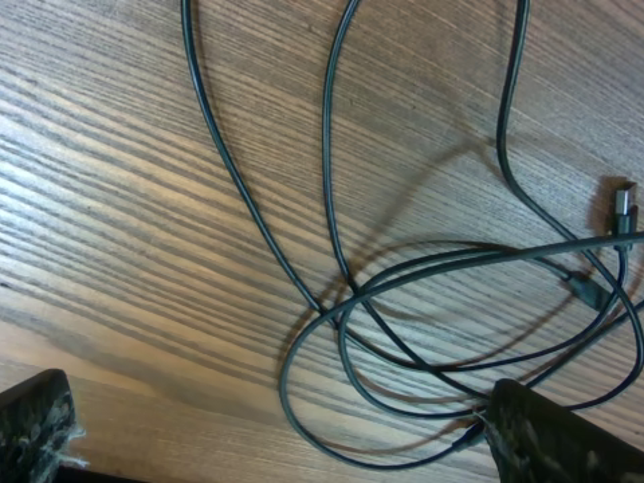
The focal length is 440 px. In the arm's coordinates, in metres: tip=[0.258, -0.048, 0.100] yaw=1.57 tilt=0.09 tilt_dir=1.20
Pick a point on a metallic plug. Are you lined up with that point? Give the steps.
Metallic plug: pixel (623, 205)
Where the gripper would land: (261, 198)
Error right in the picture: about 0.174 m
Error up in the picture: about -0.006 m
Picture right, in the arm's axes = (cos(yaw), sin(yaw)) = (cos(1.57), sin(1.57)) = (0.001, 1.000)
Picture up, in the arm's axes = (-sin(yaw), cos(yaw)) = (-1.000, 0.001)
Move = error right * picture right + error up * picture up = 0.174 * (0.001, 1.000) + (-0.006) * (-1.000, 0.001) = (0.006, 0.174) m
New position = tip + move = (0.258, -0.048) + (0.006, 0.174) = (0.264, 0.126) m
Distance to move = sqrt(0.006^2 + 0.174^2) = 0.174 m
Lined up (within 0.02 m)? 0.174 >= 0.02, so no
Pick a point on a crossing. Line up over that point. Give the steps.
Crossing: pixel (332, 311)
Where the gripper would land: (261, 198)
Error right in the picture: about 0.034 m
Error up in the picture: about -0.062 m
Picture right, in the arm's axes = (cos(yaw), sin(yaw)) = (cos(1.57), sin(1.57)) = (0.001, 1.000)
Picture up, in the arm's axes = (-sin(yaw), cos(yaw)) = (-1.000, 0.001)
Move = error right * picture right + error up * picture up = 0.034 * (0.001, 1.000) + (-0.062) * (-1.000, 0.001) = (0.062, 0.034) m
New position = tip + move = (0.258, -0.048) + (0.062, 0.034) = (0.320, -0.014) m
Distance to move = sqrt(0.062^2 + 0.034^2) = 0.071 m
Lined up before moving (within 0.02 m)? 0.071 >= 0.02, so no
